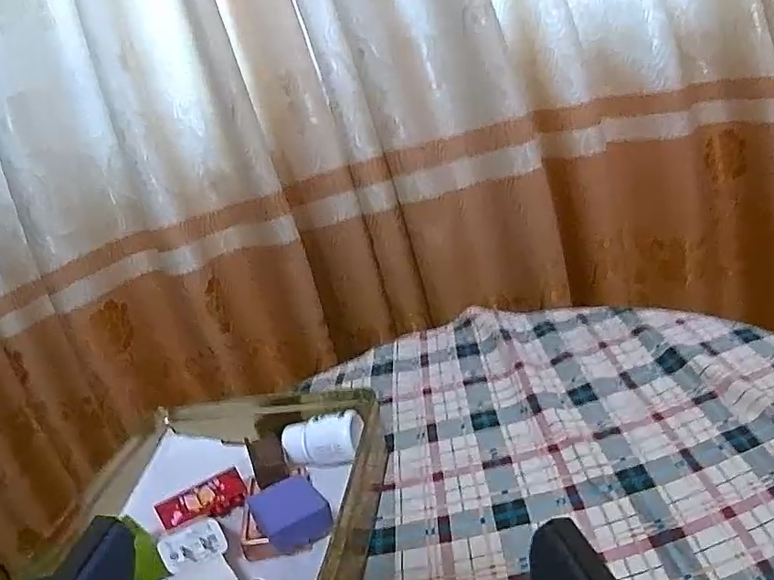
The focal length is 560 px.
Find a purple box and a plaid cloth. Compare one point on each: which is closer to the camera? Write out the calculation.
Purple box: pixel (290, 512), depth ≈ 32.0 cm
Plaid cloth: pixel (736, 475), depth ≈ 26.7 cm
Depths: 26.7 < 32.0
Closer: plaid cloth
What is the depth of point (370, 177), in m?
0.655
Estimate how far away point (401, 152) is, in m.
0.631
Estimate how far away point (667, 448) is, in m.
0.316
